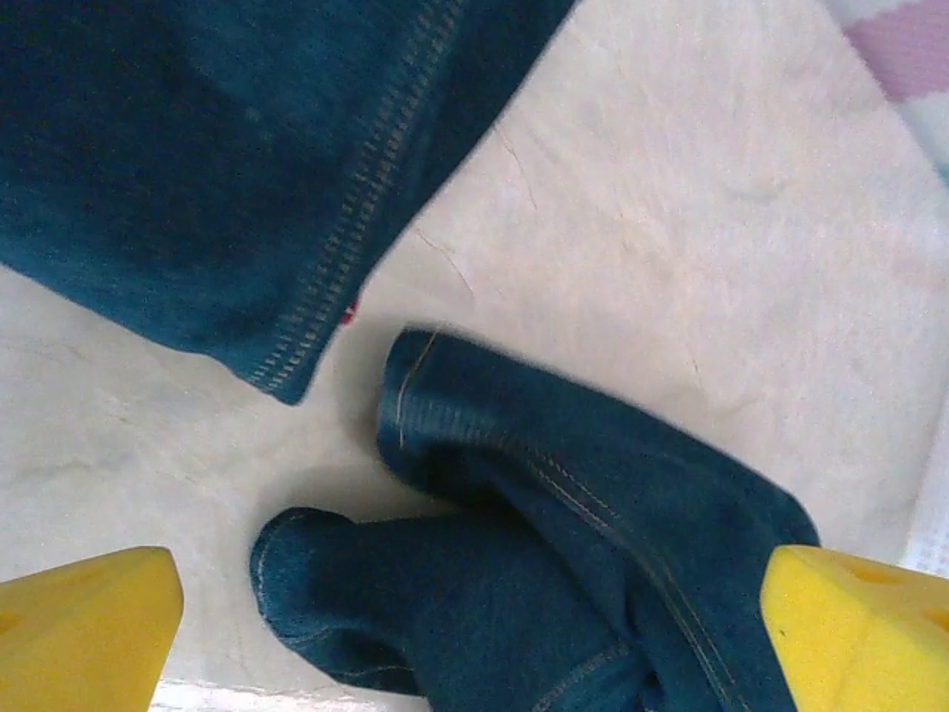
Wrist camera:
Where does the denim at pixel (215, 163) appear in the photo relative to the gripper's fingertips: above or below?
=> above
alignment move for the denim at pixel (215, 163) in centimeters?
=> 6.4 centimetres left / 5.2 centimetres up
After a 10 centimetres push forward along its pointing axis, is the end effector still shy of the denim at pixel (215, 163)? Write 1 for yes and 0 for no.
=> 0
